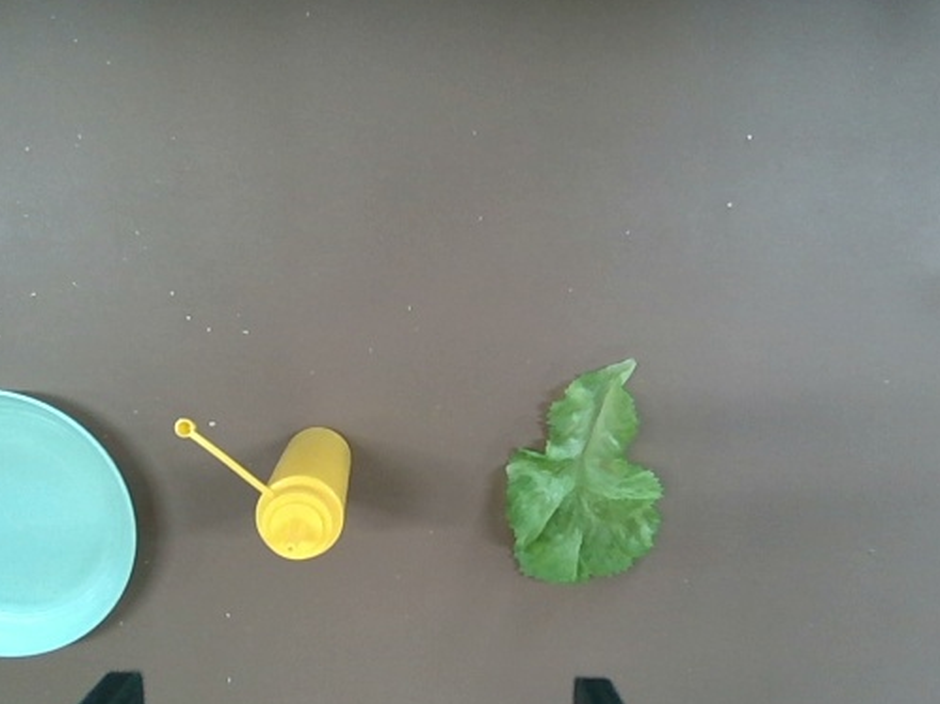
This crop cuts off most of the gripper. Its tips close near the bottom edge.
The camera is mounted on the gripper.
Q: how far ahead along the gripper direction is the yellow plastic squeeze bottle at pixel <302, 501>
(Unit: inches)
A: 8.6in.
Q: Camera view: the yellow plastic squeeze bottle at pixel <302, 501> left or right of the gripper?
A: Left.
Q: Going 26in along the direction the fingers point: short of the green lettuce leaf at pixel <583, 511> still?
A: No.
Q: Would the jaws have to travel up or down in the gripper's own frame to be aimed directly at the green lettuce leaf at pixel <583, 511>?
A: Down.
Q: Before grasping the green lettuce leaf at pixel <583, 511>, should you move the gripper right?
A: Yes.
